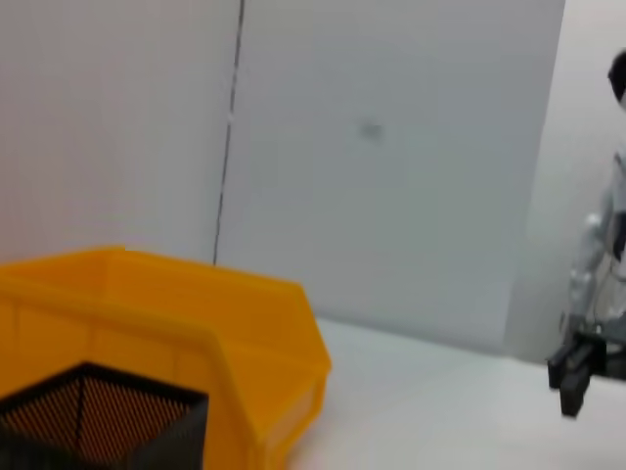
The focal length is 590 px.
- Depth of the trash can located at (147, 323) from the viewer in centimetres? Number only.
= 34.9
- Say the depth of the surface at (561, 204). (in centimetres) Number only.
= 225.1
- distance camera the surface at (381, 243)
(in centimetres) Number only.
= 75.9
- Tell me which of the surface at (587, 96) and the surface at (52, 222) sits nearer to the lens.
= surface at (52, 222)
